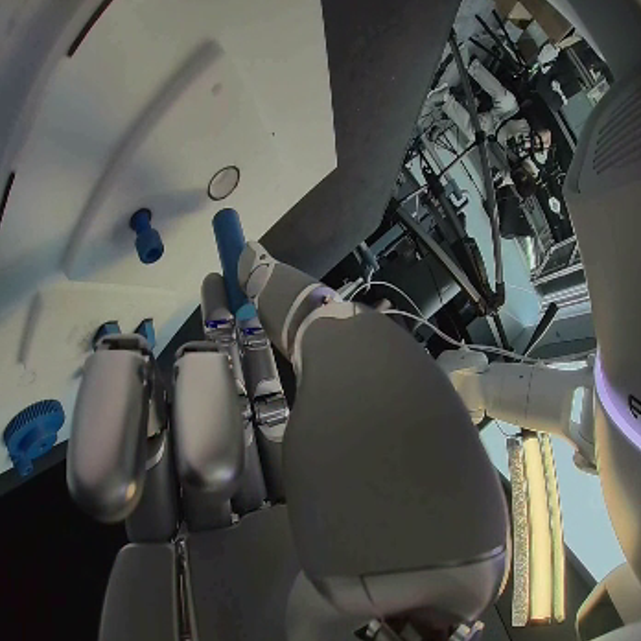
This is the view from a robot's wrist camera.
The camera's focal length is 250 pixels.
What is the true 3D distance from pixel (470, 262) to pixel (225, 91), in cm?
Around 69.9 cm
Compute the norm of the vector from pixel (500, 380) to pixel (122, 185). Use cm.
Around 51.5 cm
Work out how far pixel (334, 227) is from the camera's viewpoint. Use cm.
Around 39.1 cm
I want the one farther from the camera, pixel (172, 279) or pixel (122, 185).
Pixel (172, 279)
